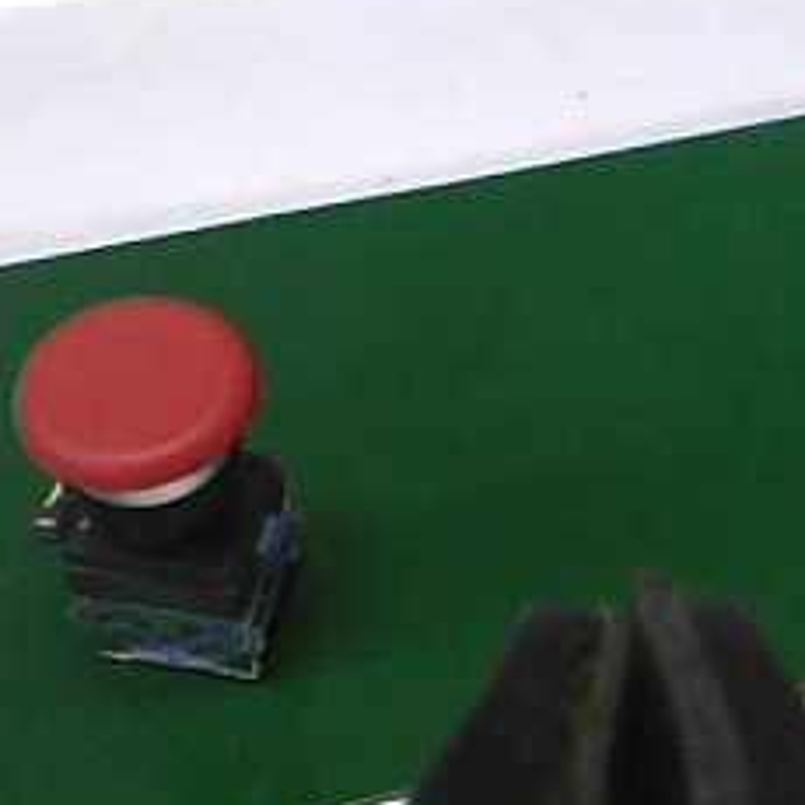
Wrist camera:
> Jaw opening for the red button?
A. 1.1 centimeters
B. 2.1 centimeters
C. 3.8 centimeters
C.
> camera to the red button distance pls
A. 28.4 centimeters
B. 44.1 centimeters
A.
